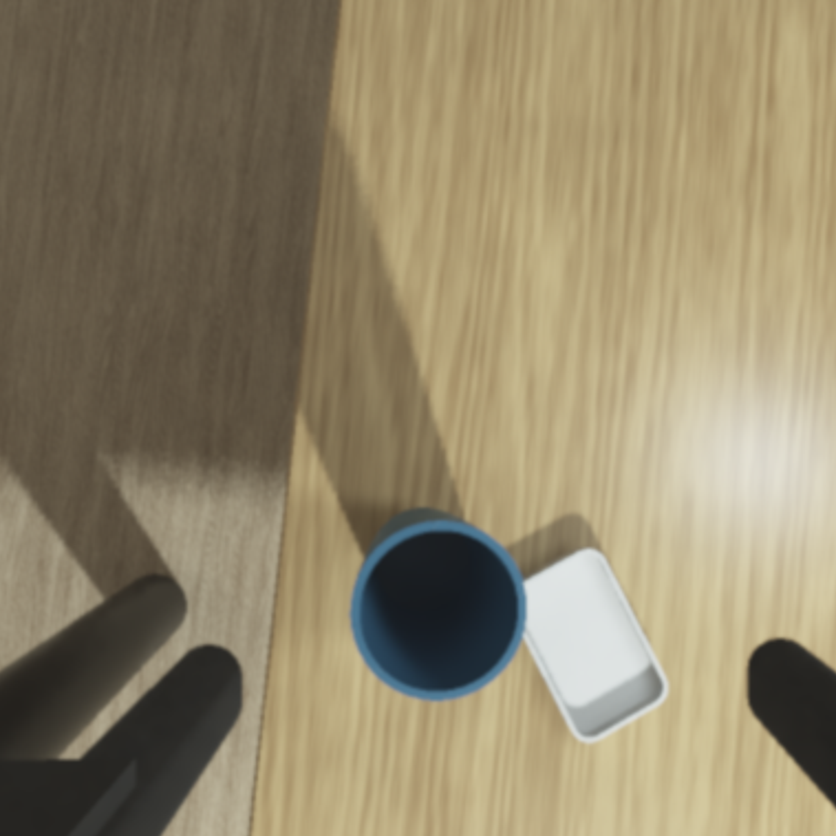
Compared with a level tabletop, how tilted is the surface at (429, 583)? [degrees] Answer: about 0°
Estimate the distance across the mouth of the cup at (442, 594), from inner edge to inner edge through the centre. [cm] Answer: about 5.8 centimetres
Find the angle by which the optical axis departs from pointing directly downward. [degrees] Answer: about 3°
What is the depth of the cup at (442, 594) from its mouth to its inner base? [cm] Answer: about 9.9 centimetres
